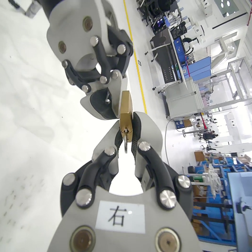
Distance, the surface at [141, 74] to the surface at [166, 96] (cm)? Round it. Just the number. 113
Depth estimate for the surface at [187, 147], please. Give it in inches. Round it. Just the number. 172
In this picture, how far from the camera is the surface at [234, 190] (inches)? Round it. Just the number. 62
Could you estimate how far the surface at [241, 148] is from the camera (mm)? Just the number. 5169
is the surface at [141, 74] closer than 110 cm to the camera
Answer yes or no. No
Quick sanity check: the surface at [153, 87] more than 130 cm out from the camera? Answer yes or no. Yes
